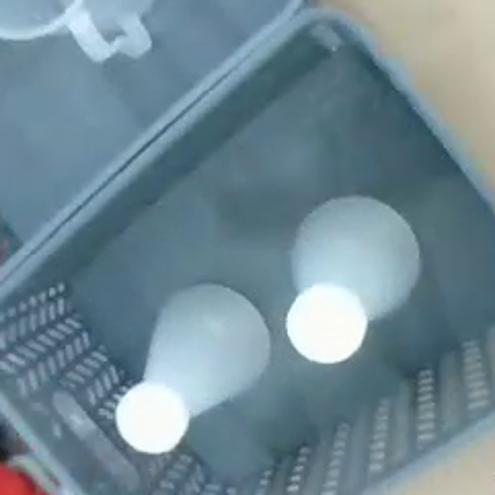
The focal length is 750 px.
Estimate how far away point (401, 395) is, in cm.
48.3
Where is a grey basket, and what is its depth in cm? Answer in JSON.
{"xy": [317, 122], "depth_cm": 46.7}
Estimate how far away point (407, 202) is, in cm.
46.5
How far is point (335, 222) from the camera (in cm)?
43.8
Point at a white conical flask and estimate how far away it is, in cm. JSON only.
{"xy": [210, 344], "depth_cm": 45.9}
